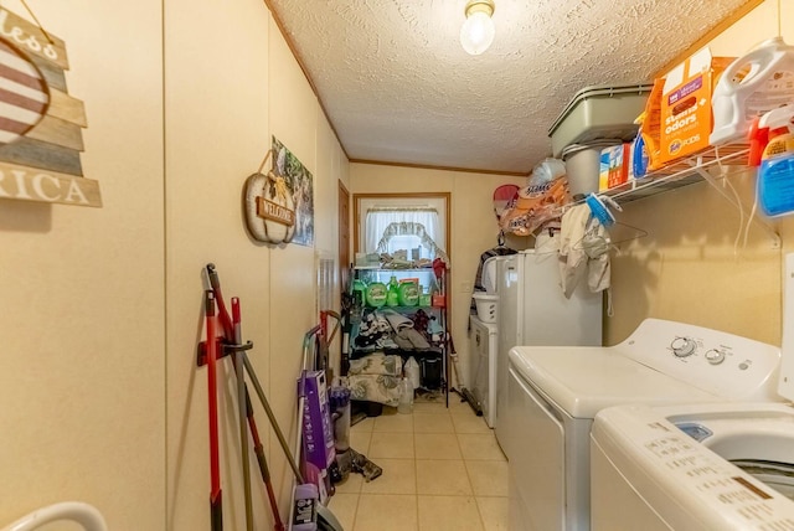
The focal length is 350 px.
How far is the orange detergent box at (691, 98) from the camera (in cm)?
114.5
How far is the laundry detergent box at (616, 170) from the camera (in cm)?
160.6
